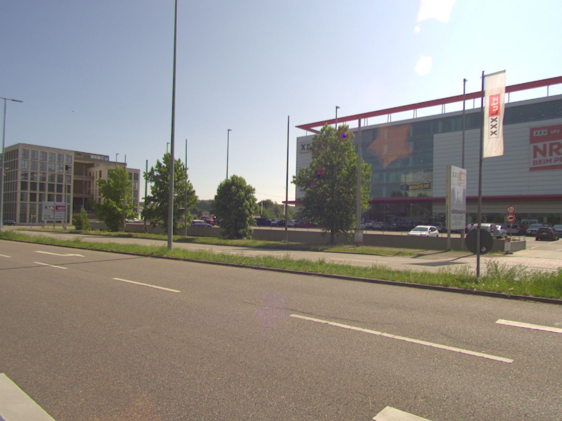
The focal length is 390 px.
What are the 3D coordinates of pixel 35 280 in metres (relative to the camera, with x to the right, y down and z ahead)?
(-6.09, 1.68, 9.73)

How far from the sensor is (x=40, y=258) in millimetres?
16020

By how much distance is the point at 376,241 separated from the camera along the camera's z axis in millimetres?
36464

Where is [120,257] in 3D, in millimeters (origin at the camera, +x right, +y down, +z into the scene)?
(-6576, 1884, 15984)

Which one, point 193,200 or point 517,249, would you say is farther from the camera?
point 193,200

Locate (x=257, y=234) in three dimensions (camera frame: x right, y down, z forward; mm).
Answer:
(-2799, 2851, 47156)

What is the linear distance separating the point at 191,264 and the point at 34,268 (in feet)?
16.1

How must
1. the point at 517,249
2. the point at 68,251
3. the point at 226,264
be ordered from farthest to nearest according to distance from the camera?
the point at 517,249 → the point at 68,251 → the point at 226,264

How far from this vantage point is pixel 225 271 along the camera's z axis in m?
11.4

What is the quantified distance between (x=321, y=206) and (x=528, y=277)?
23.5m

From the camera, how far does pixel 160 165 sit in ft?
166

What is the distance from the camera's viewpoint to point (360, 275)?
9.51 m

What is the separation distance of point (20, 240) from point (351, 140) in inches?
1031

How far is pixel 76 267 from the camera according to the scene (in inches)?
491

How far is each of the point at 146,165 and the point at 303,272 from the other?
153 feet

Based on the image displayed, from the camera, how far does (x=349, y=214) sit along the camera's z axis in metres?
32.6

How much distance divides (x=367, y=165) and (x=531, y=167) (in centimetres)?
5682

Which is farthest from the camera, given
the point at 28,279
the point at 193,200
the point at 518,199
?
the point at 518,199

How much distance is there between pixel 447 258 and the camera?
22.0m

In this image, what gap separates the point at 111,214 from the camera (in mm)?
59520

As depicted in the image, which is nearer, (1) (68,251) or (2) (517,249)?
(1) (68,251)

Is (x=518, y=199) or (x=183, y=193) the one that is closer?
(x=183, y=193)

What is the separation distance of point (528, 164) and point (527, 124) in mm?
7444
